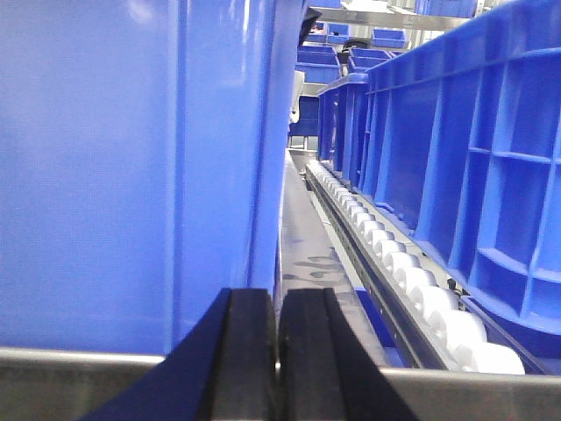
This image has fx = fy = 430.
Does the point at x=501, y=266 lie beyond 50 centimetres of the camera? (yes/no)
no

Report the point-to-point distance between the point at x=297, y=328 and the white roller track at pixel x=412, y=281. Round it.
28 centimetres

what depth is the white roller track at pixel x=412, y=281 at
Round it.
35 centimetres

